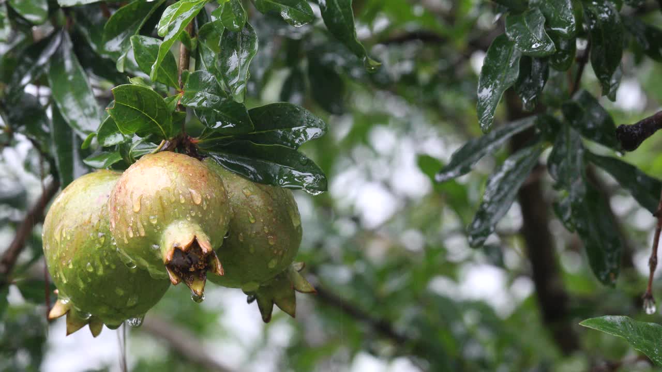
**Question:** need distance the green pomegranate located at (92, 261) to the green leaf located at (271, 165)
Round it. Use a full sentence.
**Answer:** The straight-line distance between the green pomegranate located at (92, 261) and the green leaf located at (271, 165) is 0.10 m.

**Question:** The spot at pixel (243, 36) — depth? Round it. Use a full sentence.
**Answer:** Looking through the camera, the spot at pixel (243, 36) is about 0.51 m away.

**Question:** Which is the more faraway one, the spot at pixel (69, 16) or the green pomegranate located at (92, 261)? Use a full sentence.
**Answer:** Depth comparison of the spot at pixel (69, 16) and the green pomegranate located at (92, 261): the farther is the spot at pixel (69, 16).

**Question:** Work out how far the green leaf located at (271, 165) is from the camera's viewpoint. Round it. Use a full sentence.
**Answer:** Relative to the camera, the green leaf located at (271, 165) sits at a depth of 0.50 m.

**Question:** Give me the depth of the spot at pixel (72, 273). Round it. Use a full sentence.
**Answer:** The spot at pixel (72, 273) is at a depth of 0.49 m.

